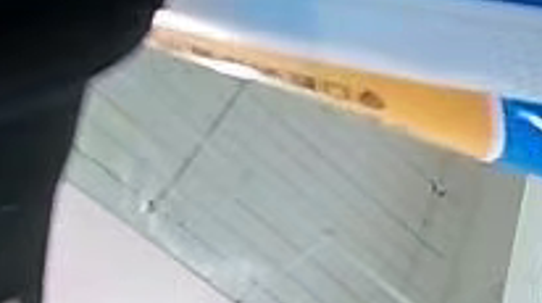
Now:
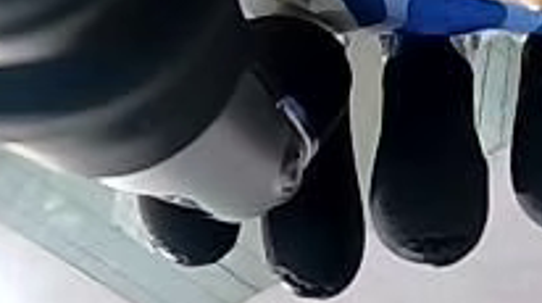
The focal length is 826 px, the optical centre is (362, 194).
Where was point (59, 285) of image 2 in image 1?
out of view
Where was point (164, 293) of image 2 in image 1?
out of view
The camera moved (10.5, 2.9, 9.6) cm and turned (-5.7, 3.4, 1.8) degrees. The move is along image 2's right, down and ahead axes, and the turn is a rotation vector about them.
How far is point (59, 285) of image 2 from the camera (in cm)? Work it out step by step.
Same point in image 1: out of view, so can't triangulate
Depth ≈ 62.3 cm
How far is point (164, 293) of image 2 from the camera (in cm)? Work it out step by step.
Same point in image 1: out of view, so can't triangulate
Depth ≈ 59.9 cm
